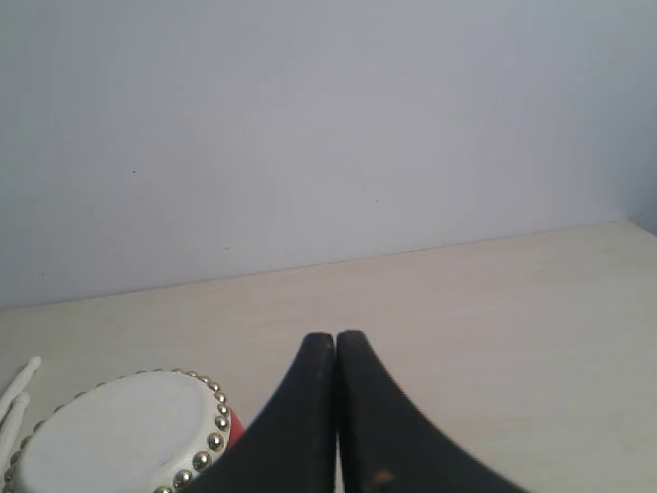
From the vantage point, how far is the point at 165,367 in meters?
0.537

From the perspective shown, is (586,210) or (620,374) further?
(586,210)

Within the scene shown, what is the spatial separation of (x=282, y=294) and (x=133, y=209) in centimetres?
21.4

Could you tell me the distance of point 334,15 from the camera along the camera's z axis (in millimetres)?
562

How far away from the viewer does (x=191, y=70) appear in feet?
1.903

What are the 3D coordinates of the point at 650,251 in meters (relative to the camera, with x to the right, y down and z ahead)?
(0.384, 0.006, 0.635)

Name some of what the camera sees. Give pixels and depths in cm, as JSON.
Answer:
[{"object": "wall", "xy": [308, 118], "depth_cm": 61.5}]

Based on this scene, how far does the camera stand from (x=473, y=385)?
457 millimetres

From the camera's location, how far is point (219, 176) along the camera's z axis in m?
0.641

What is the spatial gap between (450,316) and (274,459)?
50.6 centimetres

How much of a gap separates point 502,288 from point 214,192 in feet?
1.184

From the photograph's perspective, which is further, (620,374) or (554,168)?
(554,168)

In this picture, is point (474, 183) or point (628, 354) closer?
point (628, 354)

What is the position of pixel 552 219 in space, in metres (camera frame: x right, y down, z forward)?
(0.298, -0.036, 0.704)

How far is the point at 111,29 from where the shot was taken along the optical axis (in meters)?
0.554

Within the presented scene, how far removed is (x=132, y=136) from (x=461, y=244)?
44.0 centimetres

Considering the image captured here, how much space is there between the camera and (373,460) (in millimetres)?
70

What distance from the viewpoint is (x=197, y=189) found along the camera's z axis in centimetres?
64.7
